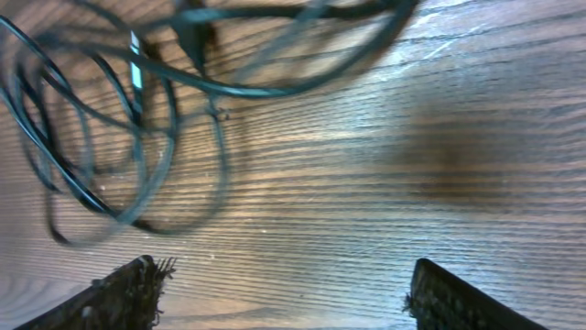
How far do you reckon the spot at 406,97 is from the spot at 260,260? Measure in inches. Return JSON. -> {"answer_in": 4.4}
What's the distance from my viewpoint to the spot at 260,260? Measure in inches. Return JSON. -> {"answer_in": 6.5}
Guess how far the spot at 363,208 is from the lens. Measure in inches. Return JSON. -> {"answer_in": 5.4}
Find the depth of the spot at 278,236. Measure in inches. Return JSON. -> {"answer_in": 6.2}
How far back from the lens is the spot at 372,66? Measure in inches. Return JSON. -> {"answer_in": 4.9}
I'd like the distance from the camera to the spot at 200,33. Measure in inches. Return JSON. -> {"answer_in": 6.0}
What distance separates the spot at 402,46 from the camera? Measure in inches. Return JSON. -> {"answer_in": 4.7}
